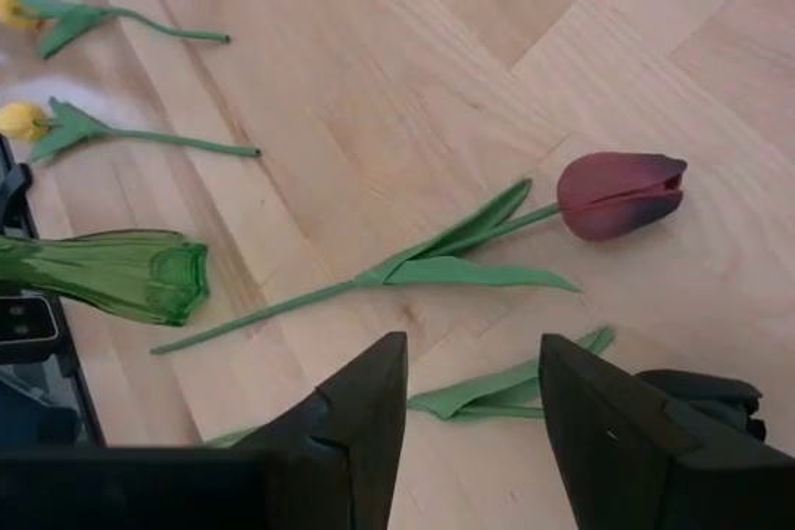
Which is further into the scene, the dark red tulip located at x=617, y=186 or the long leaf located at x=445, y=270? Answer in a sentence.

Of the dark red tulip located at x=617, y=186 and the long leaf located at x=445, y=270, the one sitting further away is the long leaf.

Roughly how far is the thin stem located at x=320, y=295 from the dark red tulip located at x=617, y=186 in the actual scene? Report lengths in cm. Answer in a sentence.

The dark red tulip located at x=617, y=186 lies at a distance from the thin stem located at x=320, y=295 of about 16.7 centimeters.

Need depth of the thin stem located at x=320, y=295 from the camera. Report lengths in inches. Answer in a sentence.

The thin stem located at x=320, y=295 has a depth from the camera of 10.5 inches.

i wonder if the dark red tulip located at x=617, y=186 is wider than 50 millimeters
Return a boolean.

False

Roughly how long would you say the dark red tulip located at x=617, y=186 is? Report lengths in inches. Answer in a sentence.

Judging from the image, the dark red tulip located at x=617, y=186 is about 1.7 inches long.

